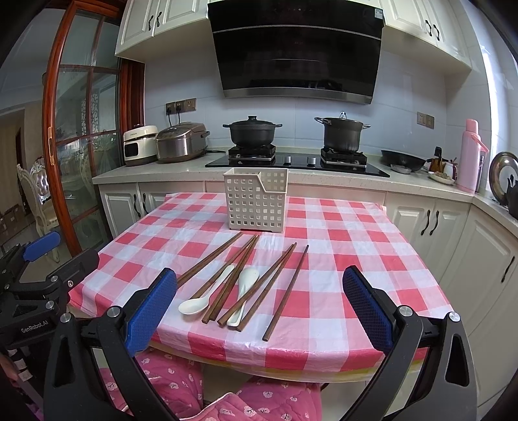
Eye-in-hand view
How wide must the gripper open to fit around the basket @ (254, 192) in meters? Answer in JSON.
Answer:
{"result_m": 0.141}
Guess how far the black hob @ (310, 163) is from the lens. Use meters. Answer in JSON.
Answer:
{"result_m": 0.785}
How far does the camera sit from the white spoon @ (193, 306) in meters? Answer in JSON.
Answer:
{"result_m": 0.276}
